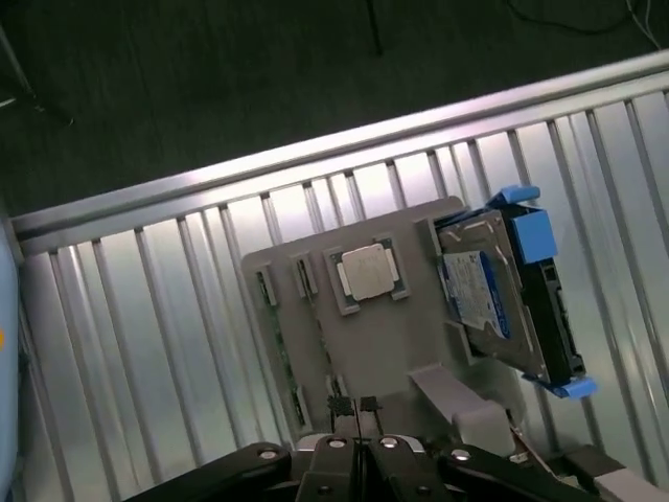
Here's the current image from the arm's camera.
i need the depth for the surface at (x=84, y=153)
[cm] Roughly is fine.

Around 120 cm

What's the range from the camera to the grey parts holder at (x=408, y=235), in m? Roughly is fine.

Around 0.37 m

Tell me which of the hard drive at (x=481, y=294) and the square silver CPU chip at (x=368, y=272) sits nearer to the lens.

The hard drive

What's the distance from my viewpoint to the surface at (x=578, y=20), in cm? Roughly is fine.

Around 128 cm

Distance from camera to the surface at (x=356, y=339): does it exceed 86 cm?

No

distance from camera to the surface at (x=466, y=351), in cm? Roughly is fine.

Around 33 cm

